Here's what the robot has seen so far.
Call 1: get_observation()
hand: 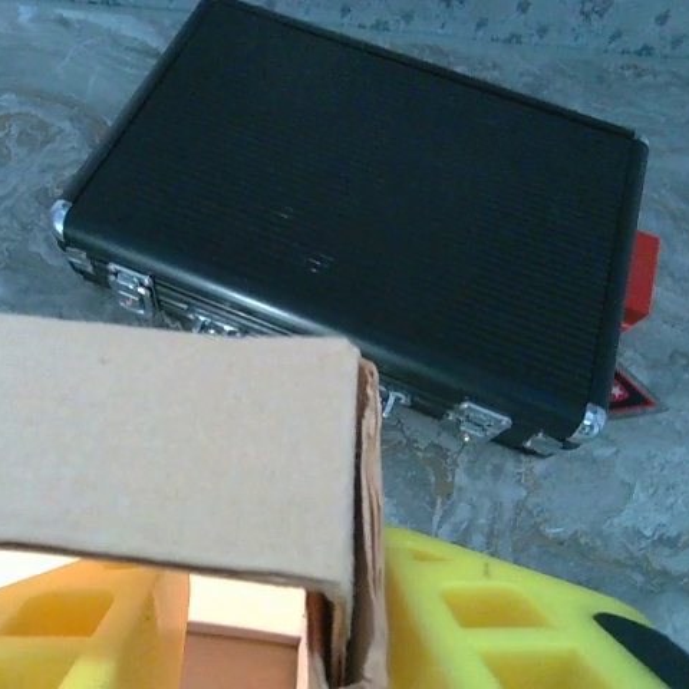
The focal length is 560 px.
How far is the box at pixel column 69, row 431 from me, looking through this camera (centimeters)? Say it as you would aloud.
Six centimetres.

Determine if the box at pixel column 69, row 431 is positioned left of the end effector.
Yes.

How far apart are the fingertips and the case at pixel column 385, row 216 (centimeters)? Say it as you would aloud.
Twenty-four centimetres.

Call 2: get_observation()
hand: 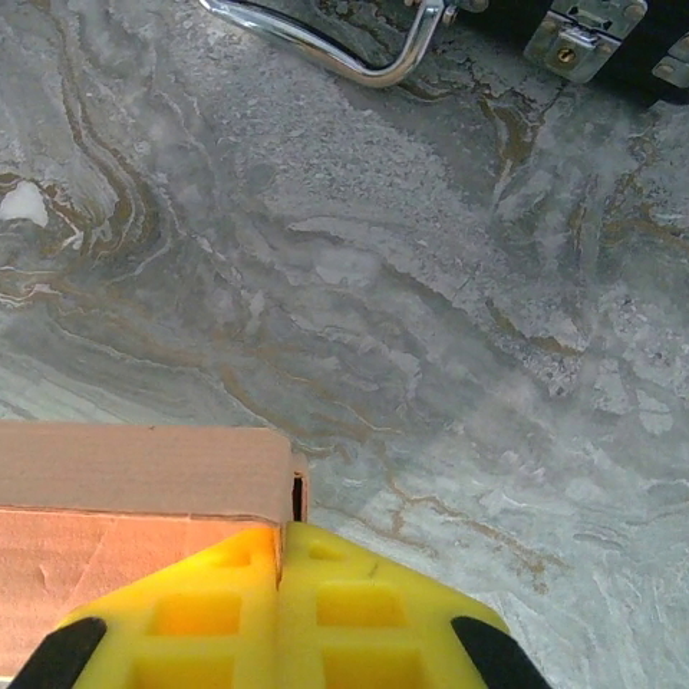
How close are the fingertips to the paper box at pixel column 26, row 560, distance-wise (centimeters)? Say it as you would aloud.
Five centimetres.

